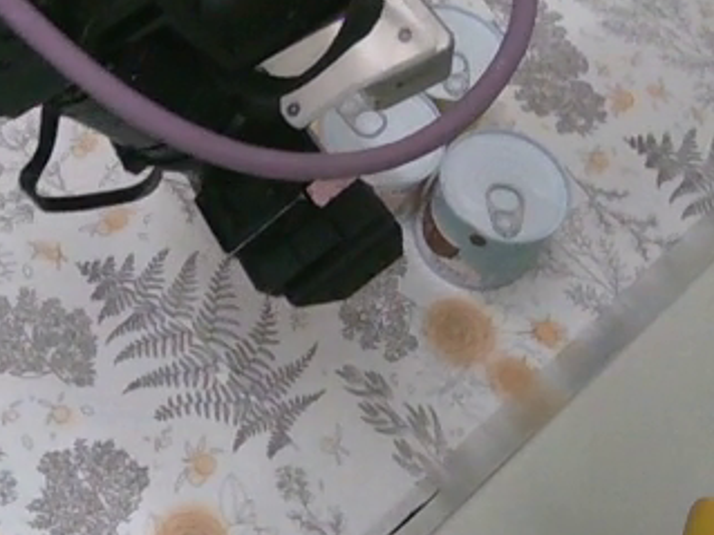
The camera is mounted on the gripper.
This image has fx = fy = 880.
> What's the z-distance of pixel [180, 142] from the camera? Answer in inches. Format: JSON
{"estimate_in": 9.2}
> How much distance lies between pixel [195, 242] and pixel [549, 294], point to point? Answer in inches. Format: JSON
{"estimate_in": 8.5}
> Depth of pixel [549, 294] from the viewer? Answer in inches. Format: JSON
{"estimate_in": 21.6}
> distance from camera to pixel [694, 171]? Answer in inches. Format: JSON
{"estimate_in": 24.0}
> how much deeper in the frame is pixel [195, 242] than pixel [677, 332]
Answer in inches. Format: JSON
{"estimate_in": 14.8}
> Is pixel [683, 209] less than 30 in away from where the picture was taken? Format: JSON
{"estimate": true}
